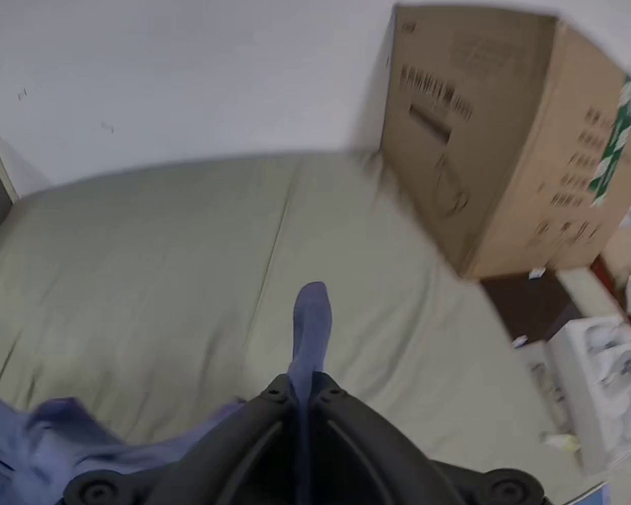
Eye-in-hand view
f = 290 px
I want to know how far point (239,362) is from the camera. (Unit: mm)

Looks like 398 mm.

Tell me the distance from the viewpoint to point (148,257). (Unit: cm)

Roughly 54.1 cm.

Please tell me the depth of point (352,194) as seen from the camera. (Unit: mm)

I'd say 738 mm.

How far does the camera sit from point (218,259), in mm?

Point (218,259) sits about 546 mm away.

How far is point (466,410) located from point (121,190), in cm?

It's about 99.8 cm.

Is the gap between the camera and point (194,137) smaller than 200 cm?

Yes

